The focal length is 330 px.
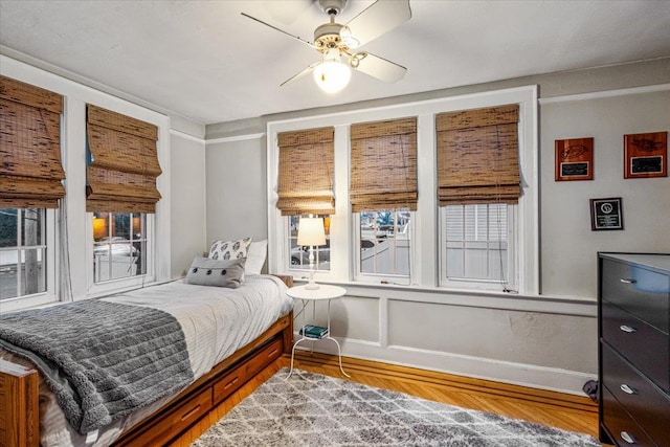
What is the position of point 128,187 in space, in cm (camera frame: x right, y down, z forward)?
(-185, -32, 300)

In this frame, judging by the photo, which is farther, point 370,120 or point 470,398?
point 370,120

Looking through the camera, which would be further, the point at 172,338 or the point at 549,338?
the point at 549,338

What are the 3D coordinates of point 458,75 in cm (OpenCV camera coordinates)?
(98, -118, 267)

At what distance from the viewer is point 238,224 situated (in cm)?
378

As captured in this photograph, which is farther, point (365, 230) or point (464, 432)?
point (365, 230)

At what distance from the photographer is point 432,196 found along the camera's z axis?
118 inches

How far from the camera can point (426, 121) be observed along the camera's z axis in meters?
2.99

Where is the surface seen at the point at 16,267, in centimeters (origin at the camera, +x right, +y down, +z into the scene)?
(-227, 31, 238)

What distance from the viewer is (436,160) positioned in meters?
2.98

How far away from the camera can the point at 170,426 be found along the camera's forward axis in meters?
1.98

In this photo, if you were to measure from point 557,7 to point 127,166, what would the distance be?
10.9 ft

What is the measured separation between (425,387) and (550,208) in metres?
1.74

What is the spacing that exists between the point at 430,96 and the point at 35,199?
10.4 feet

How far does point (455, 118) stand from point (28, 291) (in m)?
3.59

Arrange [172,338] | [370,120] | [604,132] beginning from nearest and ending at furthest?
[172,338]
[604,132]
[370,120]

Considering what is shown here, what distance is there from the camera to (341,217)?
3326 mm

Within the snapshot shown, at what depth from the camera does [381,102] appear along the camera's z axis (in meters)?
3.15

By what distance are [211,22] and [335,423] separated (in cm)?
259

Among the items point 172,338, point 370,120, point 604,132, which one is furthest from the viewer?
point 370,120

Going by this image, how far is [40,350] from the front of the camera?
148cm

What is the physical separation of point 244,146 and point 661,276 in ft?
11.6

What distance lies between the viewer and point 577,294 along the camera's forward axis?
8.48ft
